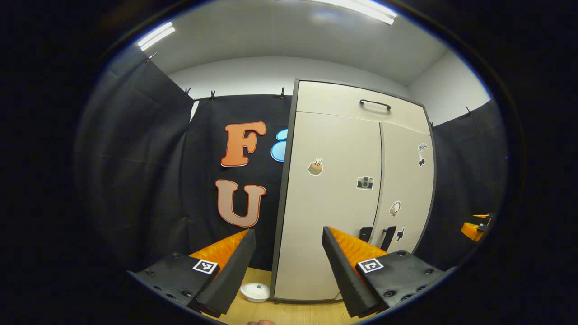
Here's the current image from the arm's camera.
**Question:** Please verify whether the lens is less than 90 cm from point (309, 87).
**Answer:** yep

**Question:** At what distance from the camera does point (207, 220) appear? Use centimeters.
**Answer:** Its depth is about 77.3 cm.

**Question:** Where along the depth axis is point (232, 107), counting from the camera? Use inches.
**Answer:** About 35.7 in.

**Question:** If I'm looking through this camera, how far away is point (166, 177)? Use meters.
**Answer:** Approximately 0.620 m.

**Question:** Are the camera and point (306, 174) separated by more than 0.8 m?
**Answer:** nope

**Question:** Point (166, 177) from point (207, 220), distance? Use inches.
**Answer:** approx 15.9 in

